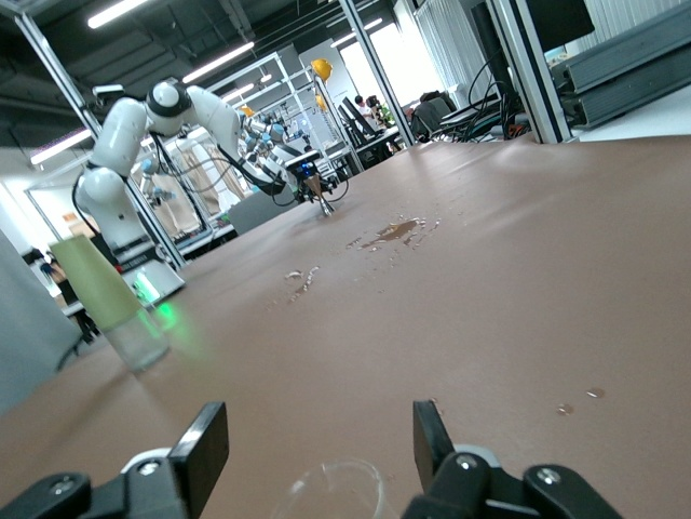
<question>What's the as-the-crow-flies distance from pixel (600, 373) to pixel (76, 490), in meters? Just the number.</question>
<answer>0.244</answer>
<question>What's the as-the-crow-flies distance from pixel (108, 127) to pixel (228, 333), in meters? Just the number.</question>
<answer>0.827</answer>
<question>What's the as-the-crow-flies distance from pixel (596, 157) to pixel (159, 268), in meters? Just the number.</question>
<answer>1.105</answer>
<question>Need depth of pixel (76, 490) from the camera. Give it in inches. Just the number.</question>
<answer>3.9</answer>
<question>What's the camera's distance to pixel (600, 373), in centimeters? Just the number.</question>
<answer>23.0</answer>
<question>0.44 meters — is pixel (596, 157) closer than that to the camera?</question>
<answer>No.</answer>
